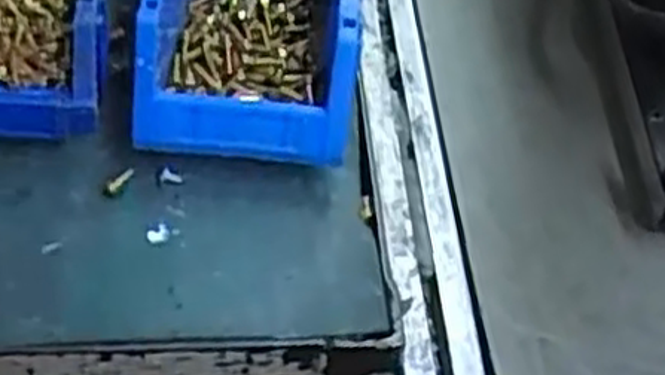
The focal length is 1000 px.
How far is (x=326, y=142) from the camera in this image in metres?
0.505

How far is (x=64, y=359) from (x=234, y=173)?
0.124 meters

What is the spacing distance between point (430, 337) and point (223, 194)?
12.8 cm

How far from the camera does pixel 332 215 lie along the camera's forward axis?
0.516 metres

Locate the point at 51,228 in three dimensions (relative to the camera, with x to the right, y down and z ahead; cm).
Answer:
(-13.9, 2.0, 49.9)

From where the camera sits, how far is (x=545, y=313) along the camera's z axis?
0.511 meters

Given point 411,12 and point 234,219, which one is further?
point 411,12

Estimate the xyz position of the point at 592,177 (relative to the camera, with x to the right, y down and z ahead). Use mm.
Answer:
(150, -6, 574)

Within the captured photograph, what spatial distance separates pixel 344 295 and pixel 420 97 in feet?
0.524

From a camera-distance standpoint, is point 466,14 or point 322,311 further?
point 466,14

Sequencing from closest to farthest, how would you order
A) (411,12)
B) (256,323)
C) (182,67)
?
(256,323), (182,67), (411,12)

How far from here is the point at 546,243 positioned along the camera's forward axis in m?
0.544

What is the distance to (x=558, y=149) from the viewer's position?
23.42 inches

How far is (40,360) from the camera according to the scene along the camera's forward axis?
0.459 m

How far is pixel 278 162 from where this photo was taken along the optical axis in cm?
51.5

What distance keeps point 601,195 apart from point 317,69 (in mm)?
180

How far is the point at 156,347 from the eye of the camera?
461mm

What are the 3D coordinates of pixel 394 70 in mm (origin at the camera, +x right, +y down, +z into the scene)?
(39, -73, 620)

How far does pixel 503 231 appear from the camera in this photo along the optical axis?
54.7 cm

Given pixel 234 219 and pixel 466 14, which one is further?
pixel 466 14

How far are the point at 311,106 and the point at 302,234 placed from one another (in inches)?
2.58

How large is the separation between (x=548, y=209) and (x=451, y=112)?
0.091 meters

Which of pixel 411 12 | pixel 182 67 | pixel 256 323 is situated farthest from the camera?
pixel 411 12
